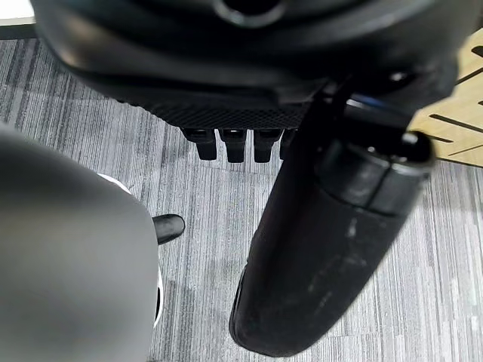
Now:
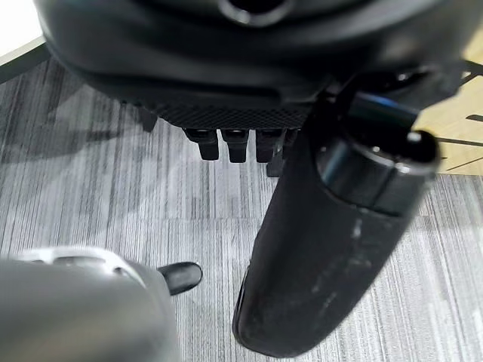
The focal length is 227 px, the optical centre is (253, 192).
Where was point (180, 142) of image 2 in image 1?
hidden
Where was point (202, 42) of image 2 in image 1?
on the gripper
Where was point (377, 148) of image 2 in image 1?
on the gripper
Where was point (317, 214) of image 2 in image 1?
on the gripper
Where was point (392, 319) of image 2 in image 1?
[386, 274]
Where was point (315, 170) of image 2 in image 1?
on the gripper
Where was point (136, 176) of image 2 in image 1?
hidden
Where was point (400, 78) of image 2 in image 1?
on the gripper
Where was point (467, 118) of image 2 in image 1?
[482, 104]
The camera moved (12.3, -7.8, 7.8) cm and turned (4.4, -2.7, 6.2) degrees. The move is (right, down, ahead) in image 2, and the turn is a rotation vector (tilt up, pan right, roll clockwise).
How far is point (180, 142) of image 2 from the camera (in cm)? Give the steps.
Same point in image 1: hidden, so can't triangulate
Estimated depth: about 65.7 cm
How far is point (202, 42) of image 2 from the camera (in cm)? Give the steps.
Same point in image 1: it moves with the camera, so can't triangulate
Estimated depth: about 4.4 cm
